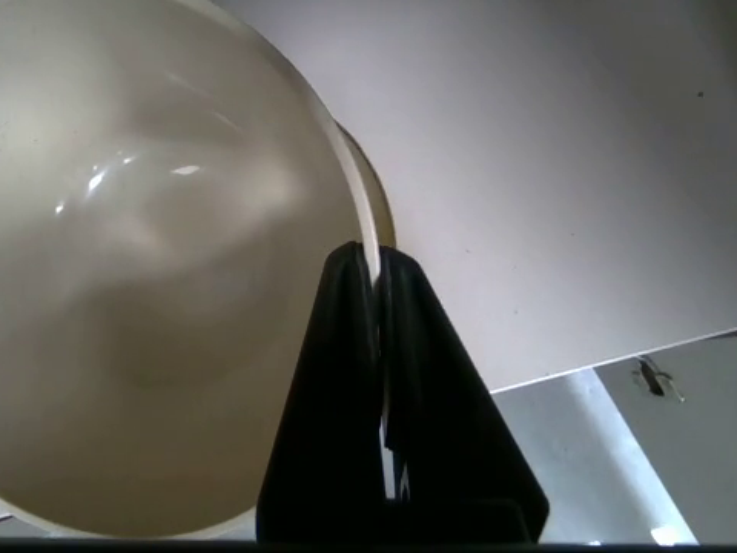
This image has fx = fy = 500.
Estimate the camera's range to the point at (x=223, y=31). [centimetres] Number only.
13
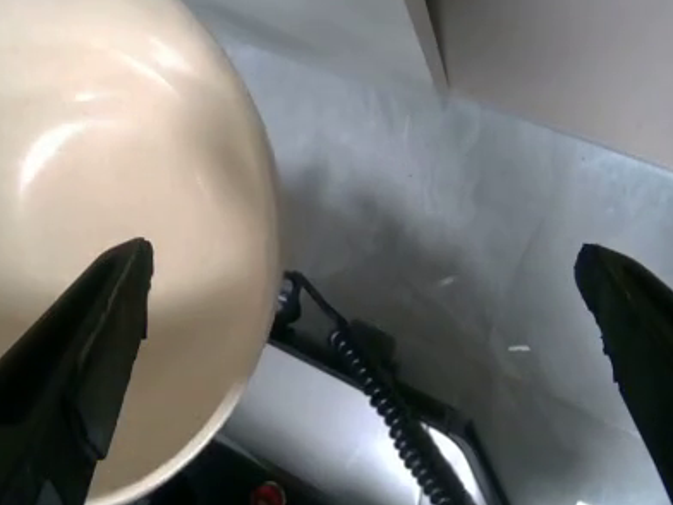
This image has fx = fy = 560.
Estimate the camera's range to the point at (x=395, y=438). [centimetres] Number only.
39
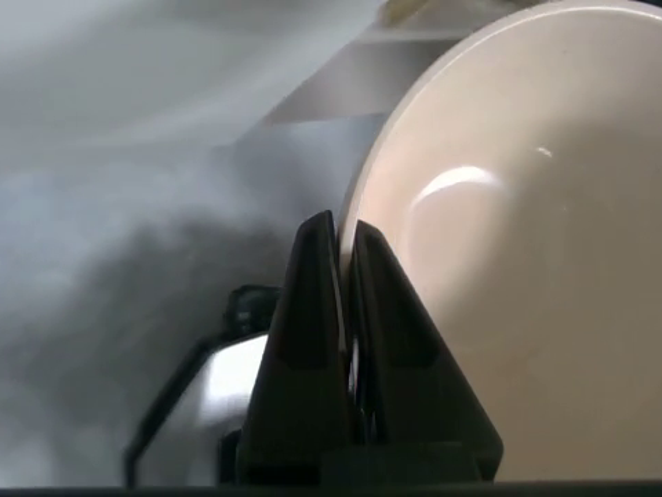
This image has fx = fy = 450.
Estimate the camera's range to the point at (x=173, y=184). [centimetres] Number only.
66
